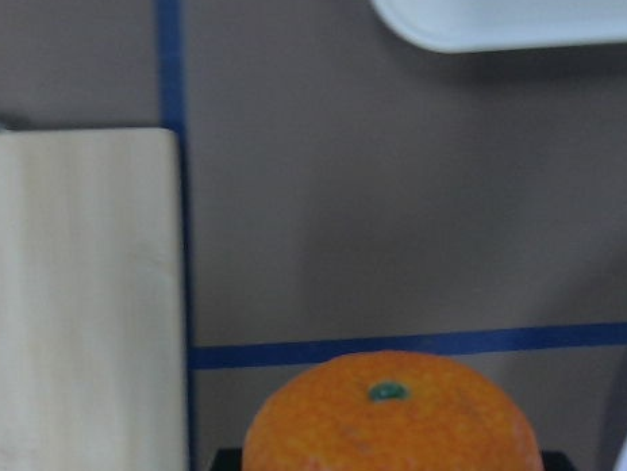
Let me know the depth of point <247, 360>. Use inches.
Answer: 10.1
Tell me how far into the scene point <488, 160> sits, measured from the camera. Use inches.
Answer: 9.8
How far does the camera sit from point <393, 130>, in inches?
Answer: 9.6
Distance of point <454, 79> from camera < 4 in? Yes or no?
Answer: No.
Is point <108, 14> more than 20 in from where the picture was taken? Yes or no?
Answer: No.
